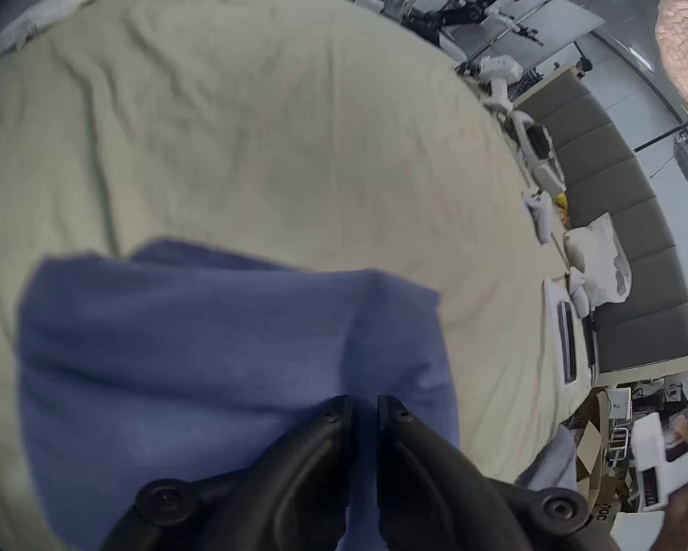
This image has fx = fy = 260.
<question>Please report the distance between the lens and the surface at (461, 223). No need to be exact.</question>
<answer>about 29 cm</answer>
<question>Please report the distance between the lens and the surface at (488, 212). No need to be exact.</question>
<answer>about 34 cm</answer>
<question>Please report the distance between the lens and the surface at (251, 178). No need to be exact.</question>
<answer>about 18 cm</answer>
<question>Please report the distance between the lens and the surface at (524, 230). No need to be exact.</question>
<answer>about 40 cm</answer>
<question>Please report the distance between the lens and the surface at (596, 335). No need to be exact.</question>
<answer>about 53 cm</answer>
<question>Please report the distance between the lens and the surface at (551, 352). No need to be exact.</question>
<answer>about 33 cm</answer>
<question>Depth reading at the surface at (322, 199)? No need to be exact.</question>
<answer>about 20 cm</answer>
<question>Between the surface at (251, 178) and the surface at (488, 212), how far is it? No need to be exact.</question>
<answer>about 32 cm</answer>
